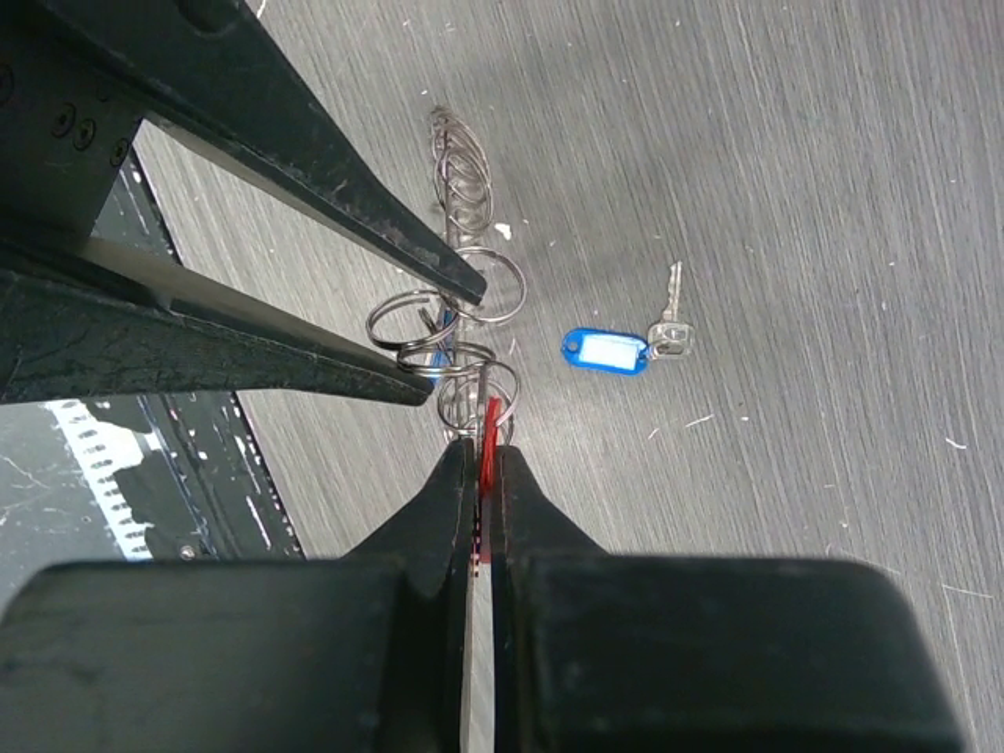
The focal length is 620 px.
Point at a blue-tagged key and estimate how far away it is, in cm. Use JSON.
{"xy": [587, 349], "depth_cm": 34.7}
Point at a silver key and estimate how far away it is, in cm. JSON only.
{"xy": [670, 336], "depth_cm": 34.1}
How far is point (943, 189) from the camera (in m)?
0.30
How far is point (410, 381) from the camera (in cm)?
13.7
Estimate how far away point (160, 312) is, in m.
0.09
